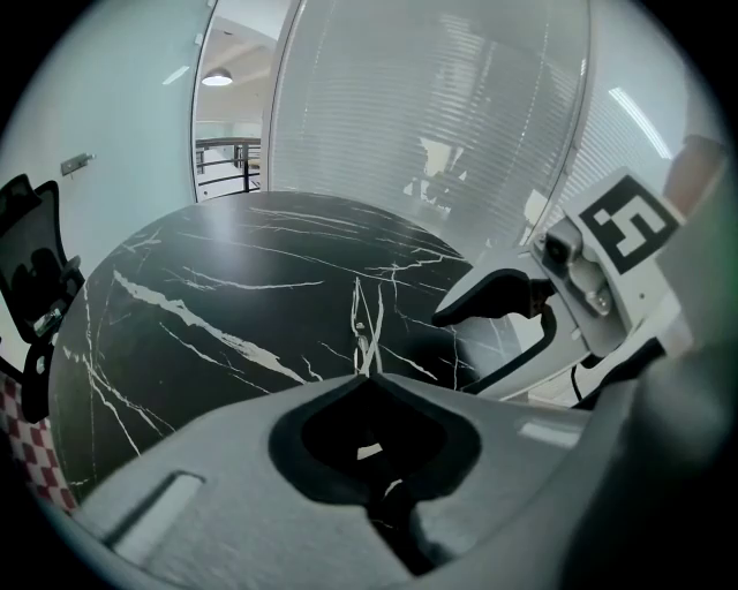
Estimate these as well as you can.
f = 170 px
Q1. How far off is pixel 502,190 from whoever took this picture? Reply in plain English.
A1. I'd say 17.0 inches.

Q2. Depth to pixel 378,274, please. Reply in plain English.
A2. 10.3 inches from the camera.

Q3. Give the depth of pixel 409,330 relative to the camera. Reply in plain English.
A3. About 7.6 inches from the camera.

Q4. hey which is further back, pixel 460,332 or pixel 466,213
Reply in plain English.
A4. That's pixel 466,213.

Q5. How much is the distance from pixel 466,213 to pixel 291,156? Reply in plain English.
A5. Roughly 28.4 inches in a straight line.

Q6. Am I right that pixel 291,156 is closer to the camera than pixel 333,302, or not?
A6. No

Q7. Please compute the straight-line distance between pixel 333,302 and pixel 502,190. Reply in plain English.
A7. roughly 24.6 inches

